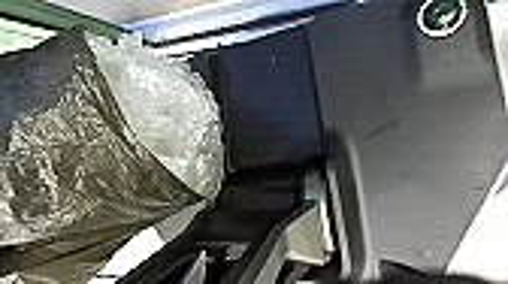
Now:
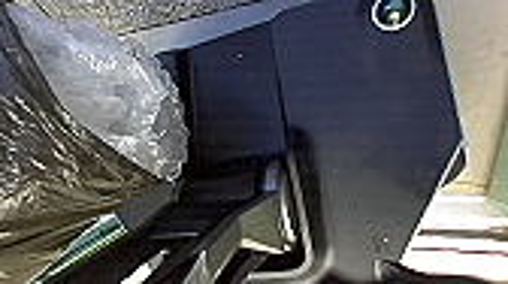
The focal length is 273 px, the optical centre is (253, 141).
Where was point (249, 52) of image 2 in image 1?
[283, 55]
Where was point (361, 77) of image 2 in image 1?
[404, 84]
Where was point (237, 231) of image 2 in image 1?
[284, 243]
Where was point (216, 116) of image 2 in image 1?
[248, 121]
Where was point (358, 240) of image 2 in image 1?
[397, 252]
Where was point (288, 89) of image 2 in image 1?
[326, 96]
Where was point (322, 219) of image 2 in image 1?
[359, 229]
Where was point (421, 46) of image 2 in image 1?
[472, 53]
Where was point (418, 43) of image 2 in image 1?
[469, 50]
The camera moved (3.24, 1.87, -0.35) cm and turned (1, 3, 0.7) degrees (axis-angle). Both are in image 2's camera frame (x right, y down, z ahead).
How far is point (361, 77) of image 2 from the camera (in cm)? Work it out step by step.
In image 1: (404, 84)
Lens distortion: small
Corrected for the turn = (404, 84) rotated by (-1, -3, -0.7) degrees = (385, 89)
Shift in x = 385 - 361 = 24 px
Pixels from centre = 385 - 253 = 132 px
Depth = (focal length * move right - pixels from centre * move ahead) / shift = (273 * 3.24 - 132 * (-0.35)) / 24 = (884.52 - (-46.2)) / 24 = 930.72 / 24 = 38.8 cm
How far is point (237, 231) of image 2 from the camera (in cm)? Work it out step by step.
In image 1: (284, 243)
Lens distortion: small
Corrected for the turn = (284, 243) rotated by (-1, -3, -0.7) degrees = (271, 248)
Shift in x = 271 - 237 = 34 px
Pixels from centre = 271 - 253 = 18 px
Depth = (focal length * move right - pixels from centre * move ahead) / shift = (273 * 3.24 - 18 * (-0.35)) / 34 = (884.52 - (-6.3)) / 34 = 890.82 / 34 = 26.2 cm
